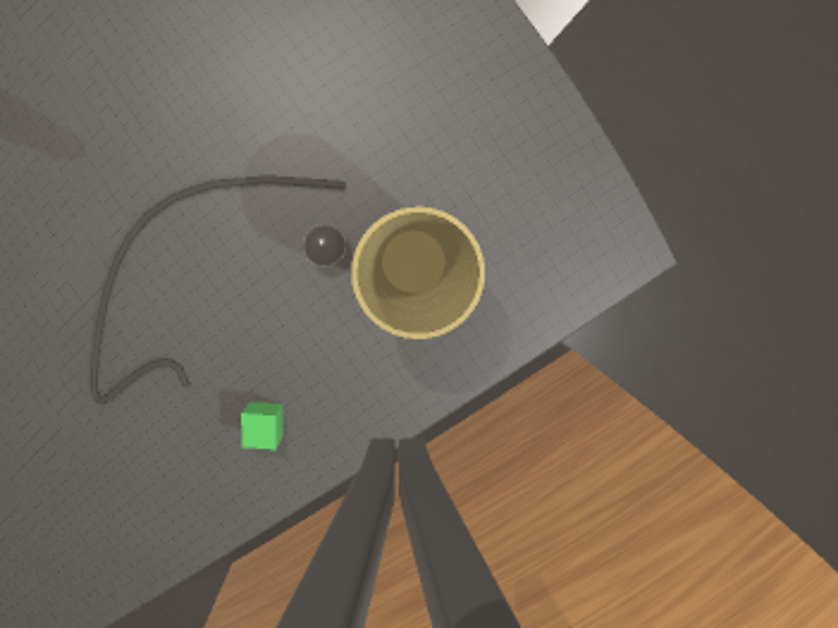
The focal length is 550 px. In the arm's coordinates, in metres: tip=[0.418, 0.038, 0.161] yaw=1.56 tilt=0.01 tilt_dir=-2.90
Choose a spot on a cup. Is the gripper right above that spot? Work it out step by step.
Cup: pixel (419, 273)
Going straight down, the gripper lands at: (397, 318)
Gap right in the picture ≈ 0.015 m
Gap up in the picture ≈ 0.034 m
Picture right, in the arm's axes = (cos(yaw), sin(yaw)) = (cos(1.56), sin(1.56)) = (0.011, 1.000)
Picture up, in the arm's axes = (-sin(yaw), cos(yaw)) = (-1.000, 0.011)
Move = gap right · picture right + gap up · picture up = 0.015 · (0.011, 1.000) + 0.034 · (-1.000, 0.011) = (-0.034, 0.015) m
Target = tip + move = (0.418, 0.038) + (-0.034, 0.015) = (0.384, 0.053) m
Length of the move = √((-0.034)² + 0.015²) = 0.037 m
Lined up (within 0.02 m)? 0.037 ≥ 0.02, so no
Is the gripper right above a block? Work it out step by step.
Block: pixel (261, 426)
Going straight down, the gripper lands at: (397, 318)
Gap right in the picture ≈ -0.101 m
Gap up in the picture ≈ -0.075 m
Picture right, in the arm's axes = (cos(yaw), sin(yaw)) = (cos(1.56), sin(1.56)) = (0.011, 1.000)
Picture up, in the arm's axes = (-sin(yaw), cos(yaw)) = (-1.000, 0.011)
Move = gap right · picture right + gap up · picture up = -0.101 · (0.011, 1.000) + (-0.075) · (-1.000, 0.011) = (0.074, -0.102) m
Target = tip + move = (0.418, 0.038) + (0.074, -0.102) = (0.492, -0.064) m
Length of the move = √(0.074² + (-0.102)²) = 0.126 m
Lined up (within 0.02 m)? 0.126 ≥ 0.02, so no
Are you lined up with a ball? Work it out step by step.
Ball: pixel (323, 244)
Going straight down, the gripper lands at: (397, 318)
Gap right in the picture ≈ -0.051 m
Gap up in the picture ≈ 0.056 m
Picture right, in the arm's axes = (cos(yaw), sin(yaw)) = (cos(1.56), sin(1.56)) = (0.011, 1.000)
Picture up, in the arm's axes = (-sin(yaw), cos(yaw)) = (-1.000, 0.011)
Move = gap right · picture right + gap up · picture up = -0.051 · (0.011, 1.000) + 0.056 · (-1.000, 0.011) = (-0.057, -0.050) m
Target = tip + move = (0.418, 0.038) + (-0.057, -0.050) = (0.361, -0.012) m
Length of the move = √((-0.057)² + (-0.050)²) = 0.076 m
Lined up (within 0.02 m)? 0.076 ≥ 0.02, so no
